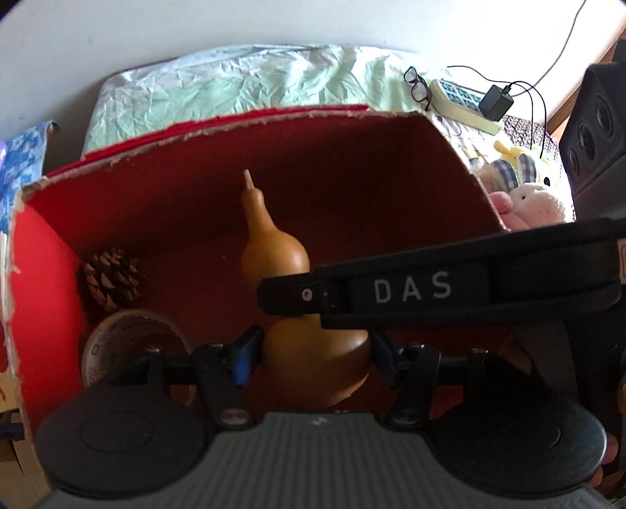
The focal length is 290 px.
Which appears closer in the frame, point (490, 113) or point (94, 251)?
point (94, 251)

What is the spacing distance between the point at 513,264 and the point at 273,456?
0.207 ft

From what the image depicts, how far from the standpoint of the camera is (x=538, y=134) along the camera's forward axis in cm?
94.7

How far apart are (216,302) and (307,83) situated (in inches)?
14.08

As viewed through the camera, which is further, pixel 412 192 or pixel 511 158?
pixel 511 158

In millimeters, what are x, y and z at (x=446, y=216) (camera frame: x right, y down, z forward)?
(99, -35, 218)

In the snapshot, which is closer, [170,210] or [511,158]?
[170,210]

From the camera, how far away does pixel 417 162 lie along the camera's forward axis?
0.745ft

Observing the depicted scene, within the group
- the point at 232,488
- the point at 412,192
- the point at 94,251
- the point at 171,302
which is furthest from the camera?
the point at 412,192

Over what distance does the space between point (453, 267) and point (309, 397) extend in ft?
0.285

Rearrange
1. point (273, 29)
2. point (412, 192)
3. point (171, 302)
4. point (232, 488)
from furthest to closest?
point (273, 29) > point (412, 192) > point (171, 302) > point (232, 488)

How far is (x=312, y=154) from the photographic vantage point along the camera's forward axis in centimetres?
20.3

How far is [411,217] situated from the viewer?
25.6 cm

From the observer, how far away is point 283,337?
0.391 feet

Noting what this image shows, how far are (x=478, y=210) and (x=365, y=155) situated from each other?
101 mm

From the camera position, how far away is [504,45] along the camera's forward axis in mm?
556

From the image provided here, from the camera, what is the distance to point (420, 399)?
0.067 meters

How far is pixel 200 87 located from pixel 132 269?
0.303 metres

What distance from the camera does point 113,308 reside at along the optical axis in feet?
0.546

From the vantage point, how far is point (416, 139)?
0.715 feet

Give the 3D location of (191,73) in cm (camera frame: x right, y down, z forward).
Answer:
(-20.2, -28.9, 34.7)

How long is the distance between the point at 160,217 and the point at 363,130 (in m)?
0.162

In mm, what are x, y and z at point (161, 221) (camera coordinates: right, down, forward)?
(-120, -29, 192)
